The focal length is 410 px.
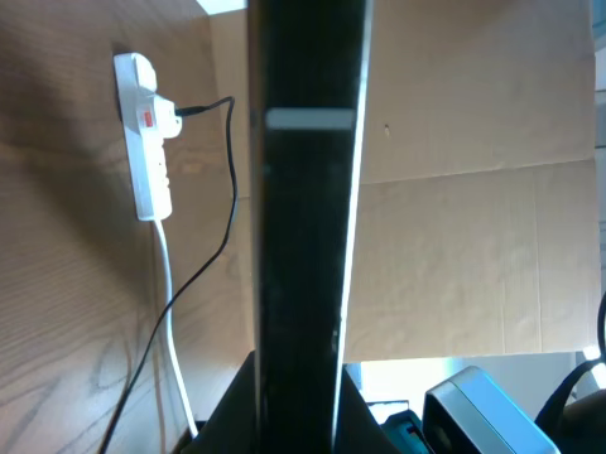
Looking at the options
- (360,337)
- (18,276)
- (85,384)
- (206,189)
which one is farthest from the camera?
(360,337)

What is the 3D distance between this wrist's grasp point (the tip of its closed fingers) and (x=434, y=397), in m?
0.081

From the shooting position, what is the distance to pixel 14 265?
1.027 feet

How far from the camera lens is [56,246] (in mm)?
361

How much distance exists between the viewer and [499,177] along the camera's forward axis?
0.884 metres

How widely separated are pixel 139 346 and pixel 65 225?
18.9cm

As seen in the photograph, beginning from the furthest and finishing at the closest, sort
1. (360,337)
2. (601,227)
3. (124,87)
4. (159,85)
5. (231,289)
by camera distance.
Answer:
(601,227)
(360,337)
(231,289)
(159,85)
(124,87)

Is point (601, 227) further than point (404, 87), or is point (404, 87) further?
point (601, 227)

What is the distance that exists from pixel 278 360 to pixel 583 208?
1004 mm

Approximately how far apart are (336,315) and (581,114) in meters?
1.001

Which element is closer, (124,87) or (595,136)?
(124,87)

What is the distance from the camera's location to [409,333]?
0.952m

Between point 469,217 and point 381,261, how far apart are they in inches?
8.35

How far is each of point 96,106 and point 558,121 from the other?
0.864 metres

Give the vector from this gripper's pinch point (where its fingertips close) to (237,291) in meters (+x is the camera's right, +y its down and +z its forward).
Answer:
(-0.148, 0.116, 0.851)

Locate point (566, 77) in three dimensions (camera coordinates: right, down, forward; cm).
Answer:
(53.5, -30.5, 84.0)

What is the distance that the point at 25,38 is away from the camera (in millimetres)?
344

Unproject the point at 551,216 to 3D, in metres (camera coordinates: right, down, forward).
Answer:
(0.527, -0.023, 0.878)

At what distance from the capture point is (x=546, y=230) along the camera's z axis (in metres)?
0.884

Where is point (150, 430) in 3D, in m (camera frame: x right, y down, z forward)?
(-0.189, 0.253, 0.499)

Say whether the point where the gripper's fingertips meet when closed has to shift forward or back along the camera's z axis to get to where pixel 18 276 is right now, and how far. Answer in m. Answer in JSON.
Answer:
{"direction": "forward", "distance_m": 0.220}

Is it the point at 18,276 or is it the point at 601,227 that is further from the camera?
the point at 601,227

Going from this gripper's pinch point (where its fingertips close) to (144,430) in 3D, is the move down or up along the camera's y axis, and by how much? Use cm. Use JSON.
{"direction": "down", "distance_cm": 21.2}

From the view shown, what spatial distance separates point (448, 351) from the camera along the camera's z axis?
942 mm

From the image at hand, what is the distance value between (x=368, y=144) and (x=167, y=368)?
2.008 ft

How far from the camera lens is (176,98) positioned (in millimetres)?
674

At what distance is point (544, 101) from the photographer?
0.852 meters
